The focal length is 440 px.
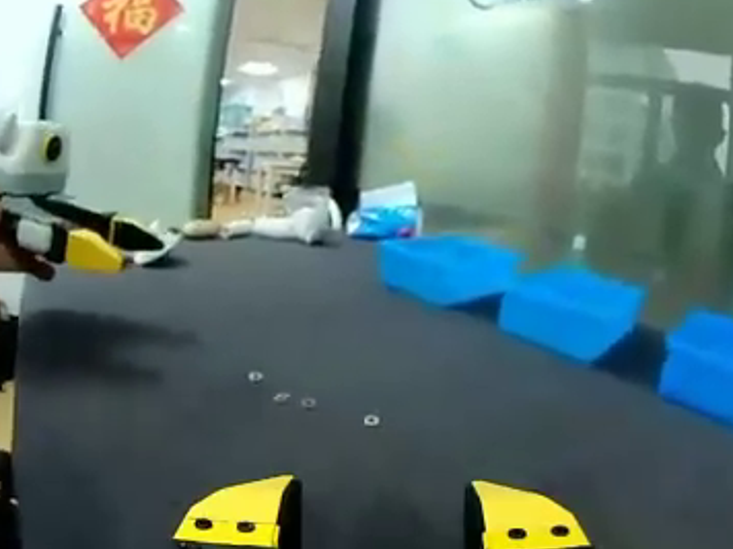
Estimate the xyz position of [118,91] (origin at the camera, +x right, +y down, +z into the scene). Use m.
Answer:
(-0.991, -0.725, 1.420)

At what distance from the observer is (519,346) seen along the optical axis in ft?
1.277

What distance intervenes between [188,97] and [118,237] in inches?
60.41

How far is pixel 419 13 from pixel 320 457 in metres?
0.901

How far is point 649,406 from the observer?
285 mm

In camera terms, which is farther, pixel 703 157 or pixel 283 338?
pixel 703 157

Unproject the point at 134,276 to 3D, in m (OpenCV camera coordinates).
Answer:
(-0.279, 0.002, 0.473)

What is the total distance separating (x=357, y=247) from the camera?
745 millimetres

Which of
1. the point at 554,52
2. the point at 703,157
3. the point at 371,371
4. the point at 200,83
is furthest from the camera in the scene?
the point at 200,83

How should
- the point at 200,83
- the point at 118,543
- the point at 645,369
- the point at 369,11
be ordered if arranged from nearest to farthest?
the point at 118,543
the point at 645,369
the point at 369,11
the point at 200,83

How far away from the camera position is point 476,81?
733 millimetres

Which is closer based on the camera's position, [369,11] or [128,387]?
[128,387]

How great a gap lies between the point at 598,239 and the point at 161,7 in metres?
1.776

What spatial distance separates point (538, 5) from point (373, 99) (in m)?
0.446

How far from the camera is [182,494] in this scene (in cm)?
17.3

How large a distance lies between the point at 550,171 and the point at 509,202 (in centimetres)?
9.5

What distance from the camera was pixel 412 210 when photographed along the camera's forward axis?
0.785m

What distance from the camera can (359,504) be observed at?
0.185 m

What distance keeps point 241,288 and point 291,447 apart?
0.282 metres

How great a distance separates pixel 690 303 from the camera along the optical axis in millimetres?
489

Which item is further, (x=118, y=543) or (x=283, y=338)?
(x=283, y=338)

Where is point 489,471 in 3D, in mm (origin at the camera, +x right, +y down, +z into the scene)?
(66, 108, 213)

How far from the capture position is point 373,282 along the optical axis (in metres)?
0.549
